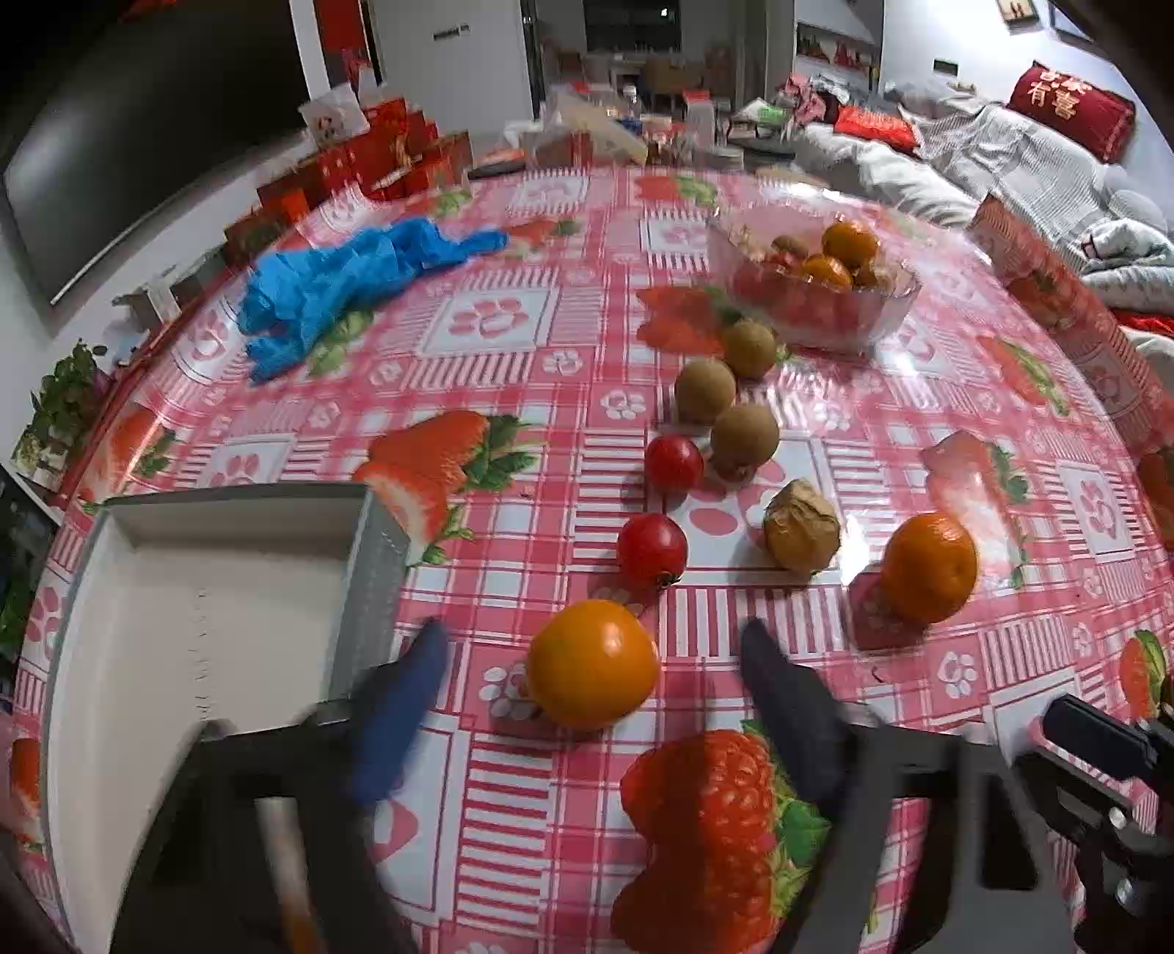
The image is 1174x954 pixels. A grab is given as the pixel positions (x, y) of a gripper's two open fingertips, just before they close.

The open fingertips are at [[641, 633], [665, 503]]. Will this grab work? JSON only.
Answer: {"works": false, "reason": "blocked"}

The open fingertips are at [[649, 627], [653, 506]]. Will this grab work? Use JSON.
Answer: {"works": false, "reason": "blocked"}

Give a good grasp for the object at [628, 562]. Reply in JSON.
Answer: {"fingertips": [[585, 555], [718, 571]]}

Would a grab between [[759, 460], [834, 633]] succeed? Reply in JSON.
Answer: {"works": false, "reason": "blocked"}

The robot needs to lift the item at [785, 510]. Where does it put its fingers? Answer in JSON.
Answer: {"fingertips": [[738, 614], [837, 478]]}

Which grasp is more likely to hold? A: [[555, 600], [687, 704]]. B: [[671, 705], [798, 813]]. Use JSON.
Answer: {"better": "A", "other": "misses"}

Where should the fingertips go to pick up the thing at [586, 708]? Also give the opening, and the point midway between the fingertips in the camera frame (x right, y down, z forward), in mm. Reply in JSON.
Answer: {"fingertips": [[500, 699], [690, 649]], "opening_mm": 57, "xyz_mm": [1, 50, 123]}

